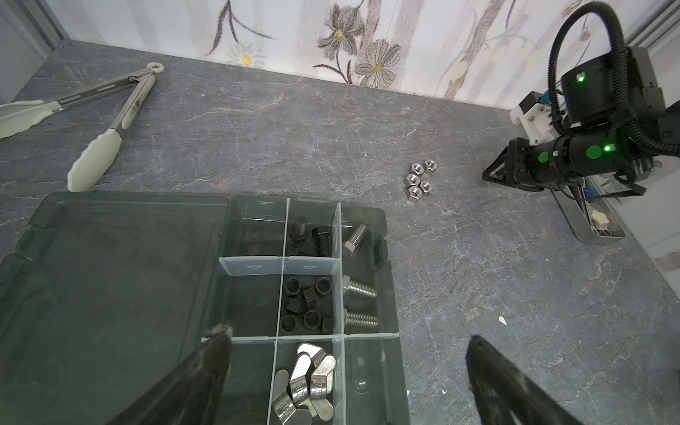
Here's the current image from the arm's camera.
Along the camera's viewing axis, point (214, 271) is 24.7 centimetres out.
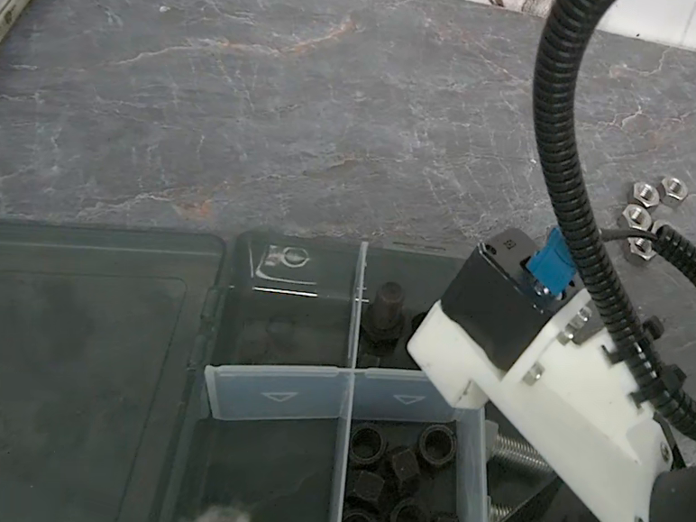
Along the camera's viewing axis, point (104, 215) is 41.5 centimetres out.
